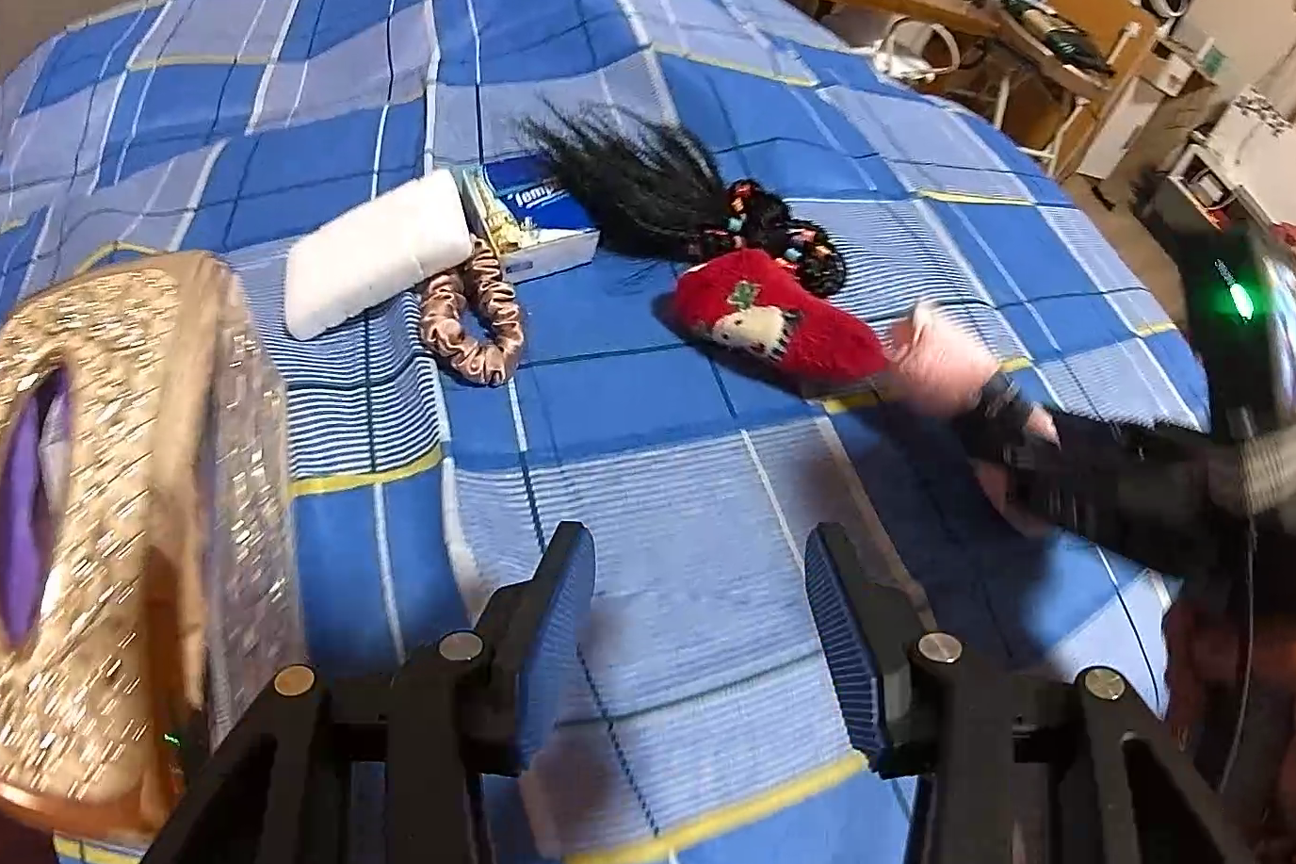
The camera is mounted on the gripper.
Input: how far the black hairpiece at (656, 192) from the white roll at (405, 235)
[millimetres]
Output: 125 mm
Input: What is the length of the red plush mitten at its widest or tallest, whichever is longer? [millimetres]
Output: 101 mm
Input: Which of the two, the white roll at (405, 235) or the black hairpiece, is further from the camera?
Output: the black hairpiece
